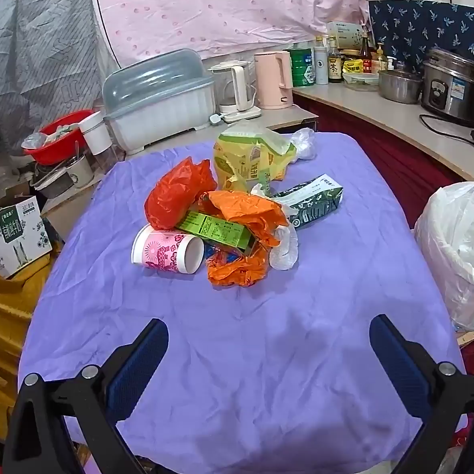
(1) Guess how far the yellow-green bag seen at 252,156 is from the lens. Report lengths in inches. Return JSON.
Solution: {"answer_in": 11.9}
(2) Depth-wise, the purple cloth or the pink paper cup: which comes first? Return JSON.
Solution: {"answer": "purple cloth"}
(3) What depth would a depth sensor at the camera report for the dark green carton? Report lengths in inches. Return JSON.
Solution: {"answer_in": 13.9}
(4) Q: distance between the yellow-green bag seen at 252,156 and the red plastic bag seen at 178,194? Report lengths in inches. Return JSON.
Solution: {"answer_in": 4.1}
(5) Does the pink paper cup measure less than 3 inches from side to side? Return JSON.
Solution: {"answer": true}
